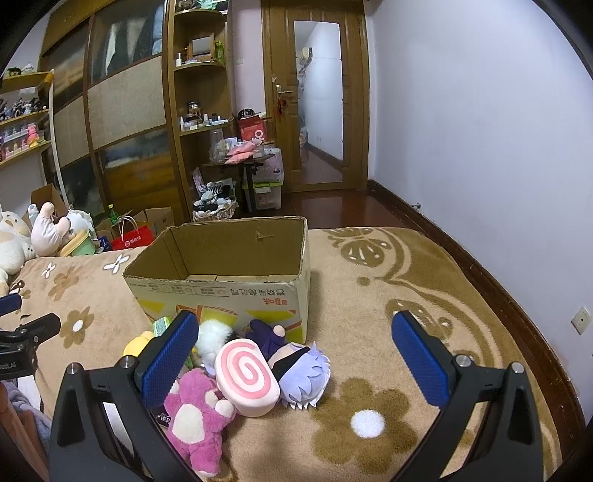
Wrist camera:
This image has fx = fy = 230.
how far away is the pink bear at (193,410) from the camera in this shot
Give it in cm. 16.4 centimetres
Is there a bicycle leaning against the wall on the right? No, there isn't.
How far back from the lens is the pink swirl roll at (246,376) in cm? 19.0 centimetres
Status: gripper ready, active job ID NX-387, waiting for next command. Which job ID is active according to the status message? NX-387
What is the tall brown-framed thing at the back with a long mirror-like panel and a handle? A door
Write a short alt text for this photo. A gripper reaches over a flower-patterned blanket toward a pile of plush toys beside a cardboard box.
